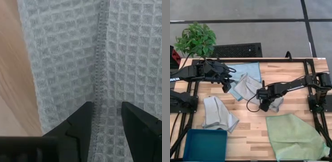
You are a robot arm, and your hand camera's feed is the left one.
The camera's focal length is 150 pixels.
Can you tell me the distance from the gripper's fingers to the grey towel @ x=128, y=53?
0.042 m

